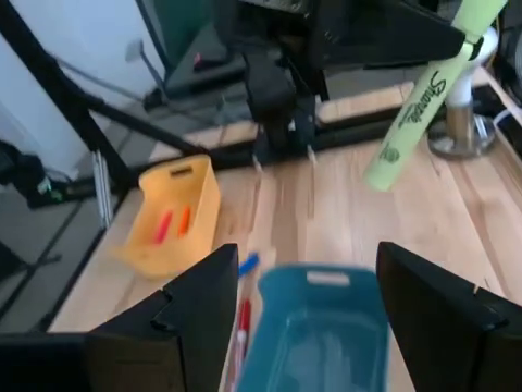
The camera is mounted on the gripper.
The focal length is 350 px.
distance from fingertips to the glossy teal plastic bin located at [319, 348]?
The fingertips are 12.7 in from the glossy teal plastic bin located at [319, 348].

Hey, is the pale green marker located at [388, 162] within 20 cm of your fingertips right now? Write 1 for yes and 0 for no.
1

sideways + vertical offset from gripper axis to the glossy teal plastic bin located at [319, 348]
In gripper coordinates, pointing the fingers straight at the glossy teal plastic bin located at [319, 348] calls for a shift of 1.3 in right and 9.5 in down.

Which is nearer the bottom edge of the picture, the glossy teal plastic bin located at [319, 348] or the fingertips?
The glossy teal plastic bin located at [319, 348] is nearer the bottom of the picture than the fingertips.

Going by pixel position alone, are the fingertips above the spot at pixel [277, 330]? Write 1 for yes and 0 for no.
1.

